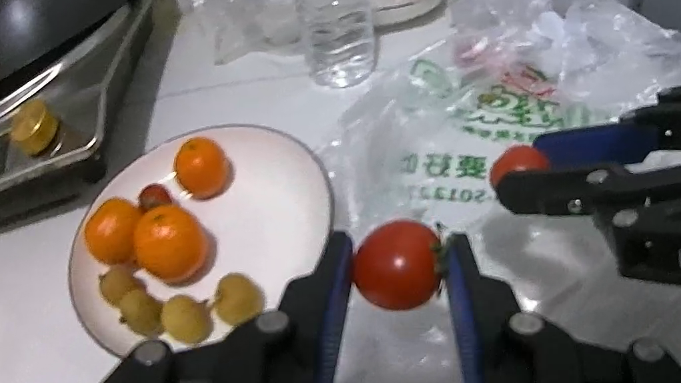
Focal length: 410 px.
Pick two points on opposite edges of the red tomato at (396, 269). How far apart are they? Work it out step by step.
Real span ≈ 2.7 cm
Endpoints: (396, 219), (396, 311)
Apparent span = 311 − 219 = 92 px
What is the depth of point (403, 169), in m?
0.274
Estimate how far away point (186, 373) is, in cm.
6.4
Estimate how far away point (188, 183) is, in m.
0.242
